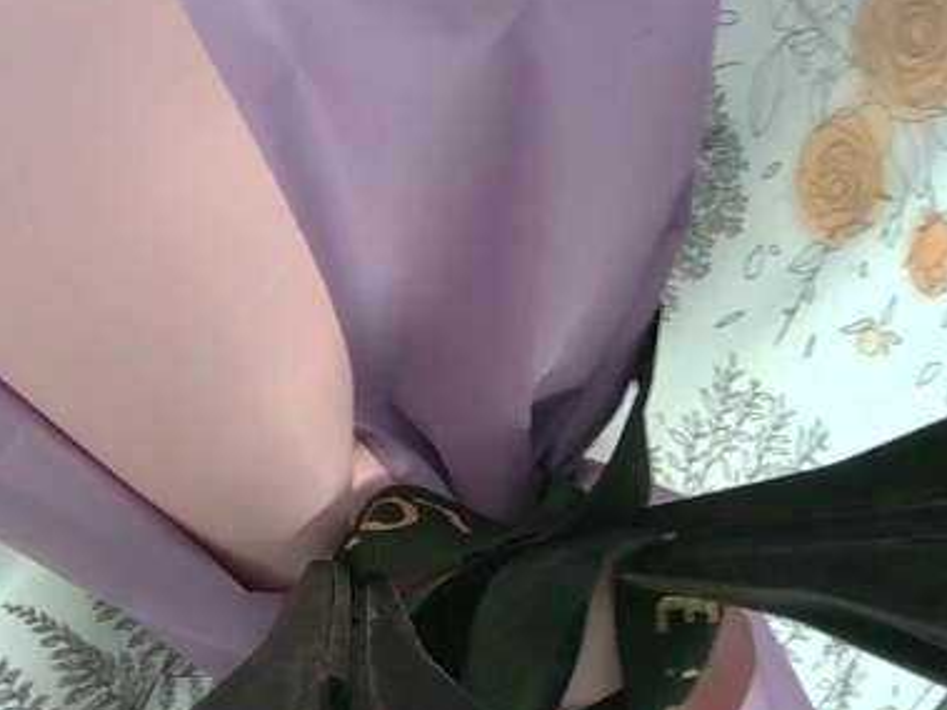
Question: How far forward is the lilac paper located at [503, 141], measured from the fingertips along where the gripper points? Tell me briefly.
Answer: That'd be 0.062 meters.

Question: Which side would I find the lilac paper located at [503, 141] on relative to my fingers, left or right? Tell me briefly.
Answer: Pretty sure it's right.

